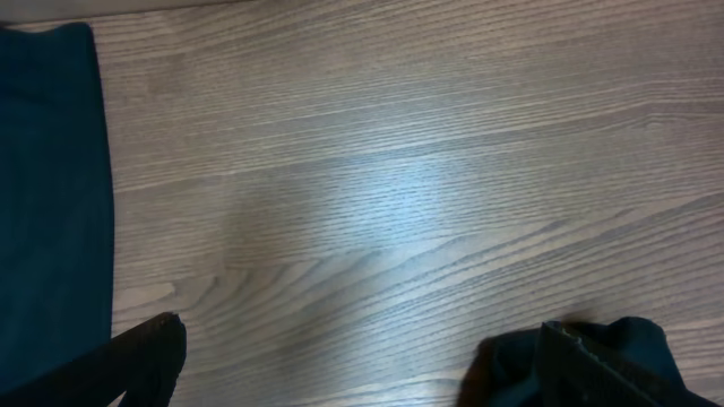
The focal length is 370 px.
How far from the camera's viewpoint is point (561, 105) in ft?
1.201

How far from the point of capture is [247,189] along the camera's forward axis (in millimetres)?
337

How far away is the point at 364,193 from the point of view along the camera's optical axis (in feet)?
1.131

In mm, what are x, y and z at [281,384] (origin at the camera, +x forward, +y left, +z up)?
(326, 73, -161)

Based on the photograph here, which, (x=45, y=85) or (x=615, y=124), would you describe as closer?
(x=45, y=85)

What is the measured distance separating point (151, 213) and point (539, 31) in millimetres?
416

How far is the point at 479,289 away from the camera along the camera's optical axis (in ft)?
1.133

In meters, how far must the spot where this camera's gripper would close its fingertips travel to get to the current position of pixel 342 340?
0.254

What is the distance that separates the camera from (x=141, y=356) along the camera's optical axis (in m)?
0.077

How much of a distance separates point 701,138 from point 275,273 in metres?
0.449

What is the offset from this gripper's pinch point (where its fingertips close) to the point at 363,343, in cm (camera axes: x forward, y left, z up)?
(23.9, -0.1, -9.3)

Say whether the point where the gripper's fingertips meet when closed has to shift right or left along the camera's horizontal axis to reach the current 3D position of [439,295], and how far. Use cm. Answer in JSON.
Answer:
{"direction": "right", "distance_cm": 7.2}

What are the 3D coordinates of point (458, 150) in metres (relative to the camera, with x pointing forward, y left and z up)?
(0.355, -0.092, 0.052)

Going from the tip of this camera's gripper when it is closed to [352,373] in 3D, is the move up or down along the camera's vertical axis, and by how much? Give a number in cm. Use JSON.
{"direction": "down", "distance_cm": 11.9}

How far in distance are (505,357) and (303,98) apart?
30.4 cm

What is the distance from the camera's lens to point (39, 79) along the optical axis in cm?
32.3

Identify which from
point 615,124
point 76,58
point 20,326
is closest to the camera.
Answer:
point 20,326

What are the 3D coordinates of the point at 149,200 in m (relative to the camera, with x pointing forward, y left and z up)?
(0.330, 0.193, 0.003)

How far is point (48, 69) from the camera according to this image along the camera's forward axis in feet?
1.068

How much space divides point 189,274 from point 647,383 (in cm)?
33.6

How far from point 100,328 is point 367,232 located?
9.70 inches

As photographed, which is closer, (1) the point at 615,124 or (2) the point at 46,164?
(2) the point at 46,164

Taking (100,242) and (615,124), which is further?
(615,124)

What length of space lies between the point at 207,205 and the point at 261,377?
0.530 ft

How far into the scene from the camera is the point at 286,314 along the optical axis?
0.331 metres

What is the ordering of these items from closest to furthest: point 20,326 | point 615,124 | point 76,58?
point 20,326 → point 76,58 → point 615,124

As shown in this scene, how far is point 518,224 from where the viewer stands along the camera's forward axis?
1.158ft
